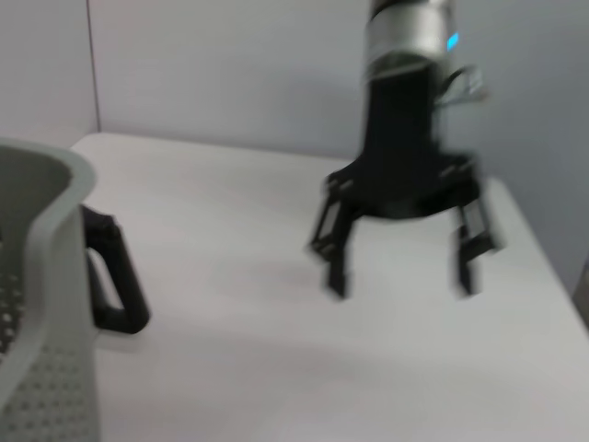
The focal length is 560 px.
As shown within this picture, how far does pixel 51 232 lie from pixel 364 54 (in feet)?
2.03

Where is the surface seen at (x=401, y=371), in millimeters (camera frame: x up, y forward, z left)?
(-110, 423, -85)

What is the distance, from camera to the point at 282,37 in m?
0.74

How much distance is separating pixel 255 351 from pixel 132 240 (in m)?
0.20

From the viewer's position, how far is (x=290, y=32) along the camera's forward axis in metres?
0.74

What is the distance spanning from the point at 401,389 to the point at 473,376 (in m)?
0.06

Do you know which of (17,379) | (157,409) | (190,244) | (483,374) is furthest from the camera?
(190,244)

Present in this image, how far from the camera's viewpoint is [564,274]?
0.88 metres

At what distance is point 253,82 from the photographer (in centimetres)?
77.6

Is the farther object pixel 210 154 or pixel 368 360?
pixel 210 154

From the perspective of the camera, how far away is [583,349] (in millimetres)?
462

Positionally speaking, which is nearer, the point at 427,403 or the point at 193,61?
the point at 427,403

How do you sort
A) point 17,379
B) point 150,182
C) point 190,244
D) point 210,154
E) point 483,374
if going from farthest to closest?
point 210,154 → point 150,182 → point 190,244 → point 483,374 → point 17,379

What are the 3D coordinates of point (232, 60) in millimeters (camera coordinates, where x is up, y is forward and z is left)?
(223, 764, 76)

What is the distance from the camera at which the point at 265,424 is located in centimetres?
36.9

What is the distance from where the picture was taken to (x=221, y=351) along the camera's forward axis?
1.403 ft

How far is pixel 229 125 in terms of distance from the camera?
0.81m

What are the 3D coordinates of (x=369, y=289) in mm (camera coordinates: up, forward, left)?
(-60, 515, -75)

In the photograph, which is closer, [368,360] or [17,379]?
[17,379]

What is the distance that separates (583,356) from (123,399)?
35.5 centimetres

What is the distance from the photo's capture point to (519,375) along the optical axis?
42.9 centimetres

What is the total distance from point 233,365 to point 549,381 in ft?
0.78

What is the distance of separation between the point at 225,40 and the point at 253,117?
0.361ft
